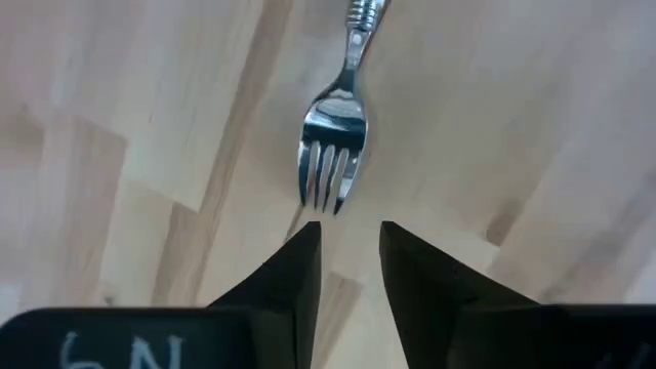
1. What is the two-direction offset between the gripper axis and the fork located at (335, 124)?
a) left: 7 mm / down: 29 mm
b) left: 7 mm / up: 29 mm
b)
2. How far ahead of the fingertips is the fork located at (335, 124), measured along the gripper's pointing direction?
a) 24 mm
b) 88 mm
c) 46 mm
c)
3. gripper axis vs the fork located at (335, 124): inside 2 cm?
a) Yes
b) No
b)
